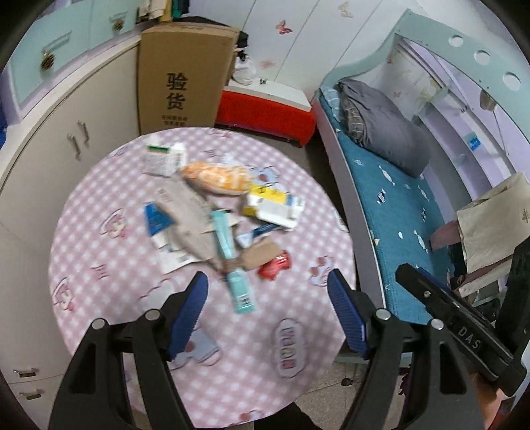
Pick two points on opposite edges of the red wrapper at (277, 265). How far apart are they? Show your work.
True span ≈ 5.7 cm
Opposite edges: (260, 277), (290, 257)
Apparent span = sqrt((290 - 260)^2 + (277 - 257)^2) = 36 px
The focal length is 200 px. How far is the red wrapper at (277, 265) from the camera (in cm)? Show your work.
Depth = focal length * true span / apparent span = 200 * 5.7 / 36 = 31.7 cm
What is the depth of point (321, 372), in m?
0.257
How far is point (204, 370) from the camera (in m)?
0.212
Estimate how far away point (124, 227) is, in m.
0.263
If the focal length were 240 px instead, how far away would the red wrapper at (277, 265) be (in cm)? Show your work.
Depth = focal length * true span / apparent span = 240 * 5.7 / 36 = 38.0 cm
